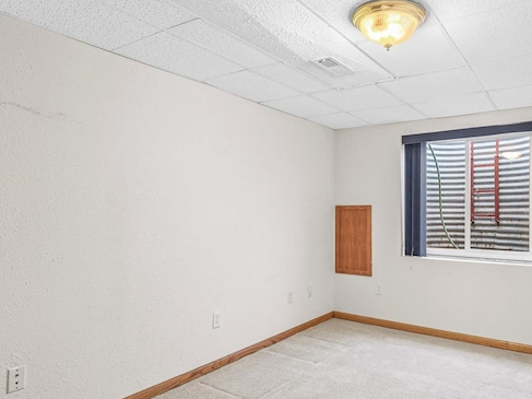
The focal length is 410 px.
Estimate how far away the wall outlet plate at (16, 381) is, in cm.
219.1
